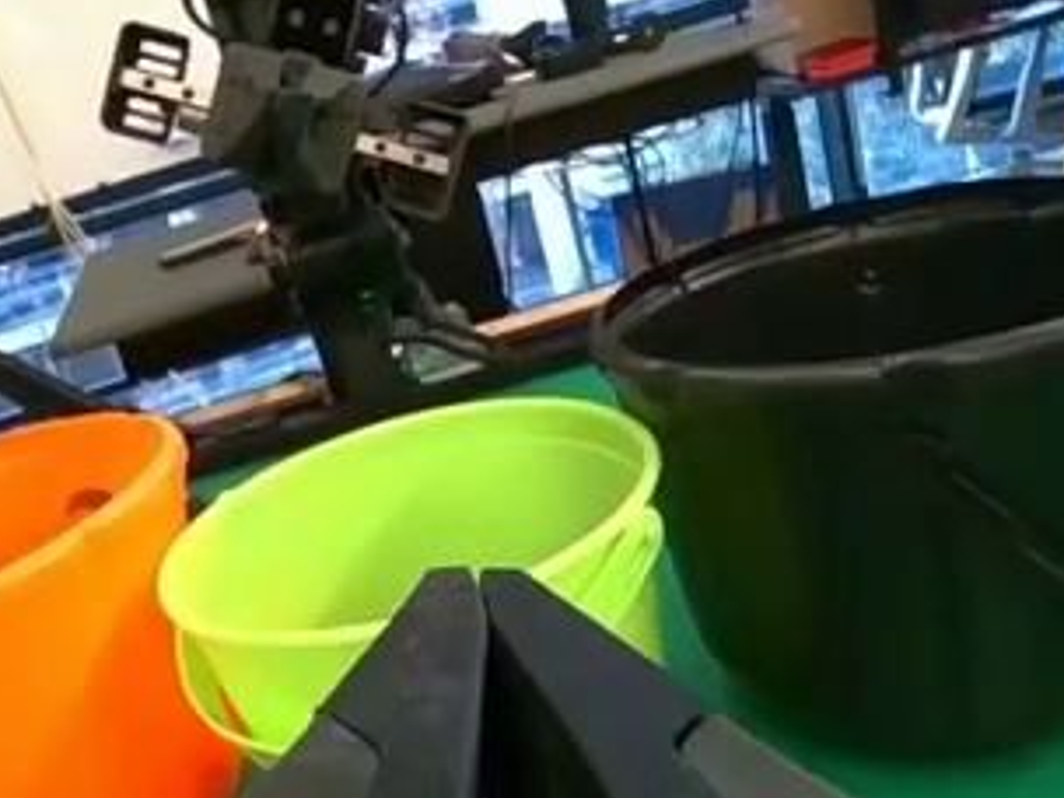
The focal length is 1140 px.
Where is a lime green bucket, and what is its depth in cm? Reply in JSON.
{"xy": [509, 484], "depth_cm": 38.4}
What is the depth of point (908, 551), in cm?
28.8
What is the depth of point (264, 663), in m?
0.275
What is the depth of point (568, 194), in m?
2.978
